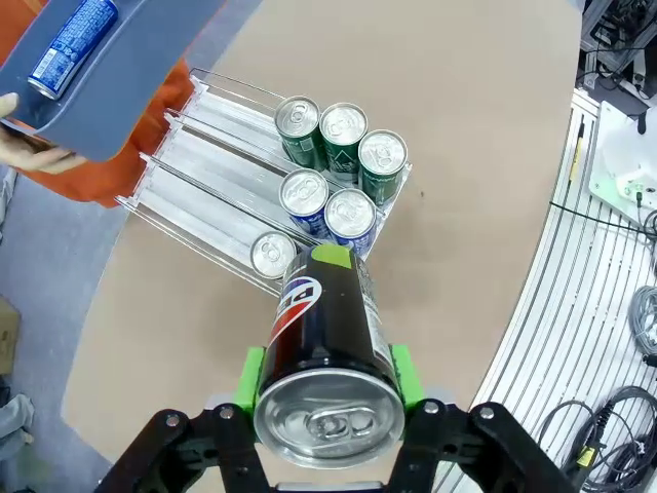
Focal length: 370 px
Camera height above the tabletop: 503 mm
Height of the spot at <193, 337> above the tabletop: 0 mm
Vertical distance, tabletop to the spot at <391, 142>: 142 mm
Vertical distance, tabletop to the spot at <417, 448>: 410 mm
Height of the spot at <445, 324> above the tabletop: 0 mm
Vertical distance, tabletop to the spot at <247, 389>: 383 mm
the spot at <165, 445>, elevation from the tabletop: 413 mm
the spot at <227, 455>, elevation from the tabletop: 412 mm
